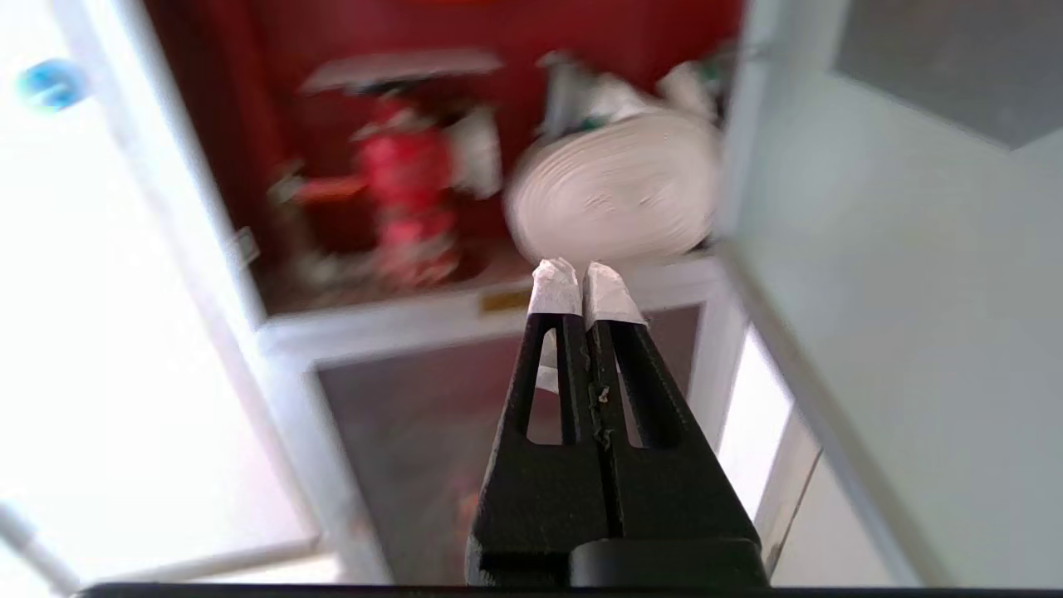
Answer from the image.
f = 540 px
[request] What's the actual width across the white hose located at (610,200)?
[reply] 17.9 centimeters
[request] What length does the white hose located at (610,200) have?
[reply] 27.7 centimeters
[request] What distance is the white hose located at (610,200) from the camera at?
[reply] 70.8 centimeters
